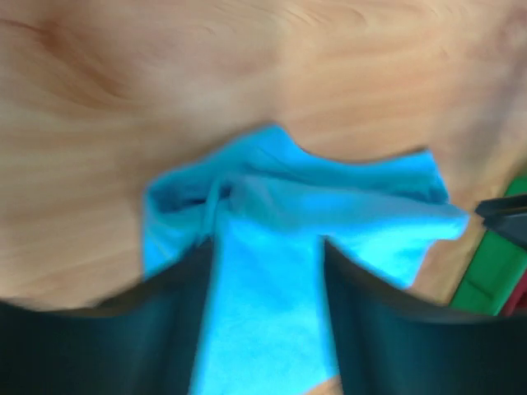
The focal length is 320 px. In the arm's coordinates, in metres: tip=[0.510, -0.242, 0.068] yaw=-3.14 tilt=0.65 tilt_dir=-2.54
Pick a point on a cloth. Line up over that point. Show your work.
Cloth: at (260, 193)
Going straight down, the gripper lands at: (252, 229)
Offset right in the image ≈ 0.006 m
Offset up in the image ≈ 0.018 m
Image right, in the arm's axes = (cos(yaw), sin(yaw)) = (cos(-3.14), sin(-3.14)) = (-1.000, -0.002)
Image up, in the arm's axes = (-sin(yaw), cos(yaw)) = (0.002, -1.000)
Move = offset right · image right + offset up · image up = 0.006 · (-1.000, -0.002) + 0.018 · (0.002, -1.000) = (-0.006, -0.018) m
Goal = tip + move = (0.510, -0.242) + (-0.006, -0.018) = (0.504, -0.260) m
Length of the move = √((-0.006)² + (-0.018)²) = 0.019 m
Lined up before moving (within 0.02 m)? 0.019 < 0.02, so yes
